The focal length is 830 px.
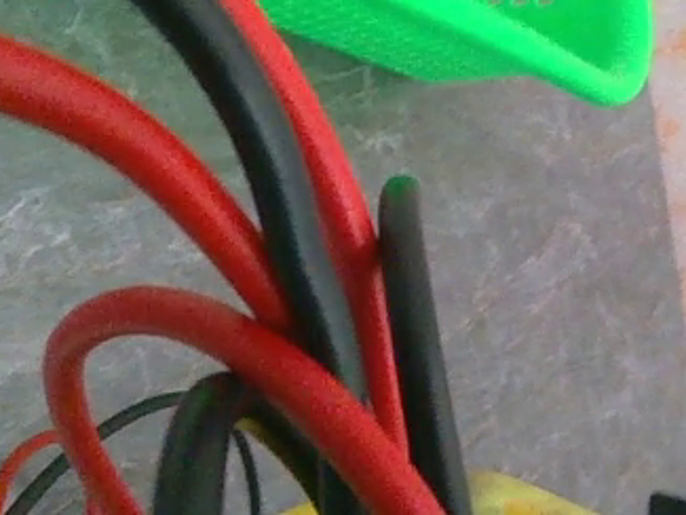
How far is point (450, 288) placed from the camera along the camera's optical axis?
0.377 meters

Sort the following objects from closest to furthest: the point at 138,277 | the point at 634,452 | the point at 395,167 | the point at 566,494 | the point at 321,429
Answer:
1. the point at 321,429
2. the point at 138,277
3. the point at 395,167
4. the point at 566,494
5. the point at 634,452

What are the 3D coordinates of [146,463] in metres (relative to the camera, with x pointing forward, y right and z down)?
(0.247, -0.056, 0.059)

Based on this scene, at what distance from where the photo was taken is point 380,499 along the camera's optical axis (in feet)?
0.204

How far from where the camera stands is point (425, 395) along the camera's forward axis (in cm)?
7.0

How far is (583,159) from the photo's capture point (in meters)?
0.512

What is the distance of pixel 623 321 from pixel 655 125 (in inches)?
7.62

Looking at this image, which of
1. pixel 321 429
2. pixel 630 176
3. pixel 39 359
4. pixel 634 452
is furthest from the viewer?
pixel 630 176

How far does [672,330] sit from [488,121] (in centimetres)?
25.5

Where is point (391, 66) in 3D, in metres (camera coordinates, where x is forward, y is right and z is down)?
(0.340, 0.020, -0.079)

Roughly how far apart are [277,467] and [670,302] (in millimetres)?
402

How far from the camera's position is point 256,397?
68mm

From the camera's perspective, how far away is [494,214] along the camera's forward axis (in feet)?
1.369

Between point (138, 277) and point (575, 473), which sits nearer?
point (138, 277)

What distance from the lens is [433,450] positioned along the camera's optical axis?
69 mm

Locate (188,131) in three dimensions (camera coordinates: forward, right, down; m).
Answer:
(0.276, -0.050, -0.041)

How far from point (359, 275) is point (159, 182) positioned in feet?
0.061

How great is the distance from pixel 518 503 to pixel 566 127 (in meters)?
0.446

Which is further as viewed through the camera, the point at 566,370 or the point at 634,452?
the point at 634,452

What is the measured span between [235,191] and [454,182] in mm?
140

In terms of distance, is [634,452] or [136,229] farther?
[634,452]

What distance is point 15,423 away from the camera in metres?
0.221

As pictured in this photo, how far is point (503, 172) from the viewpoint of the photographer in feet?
1.411
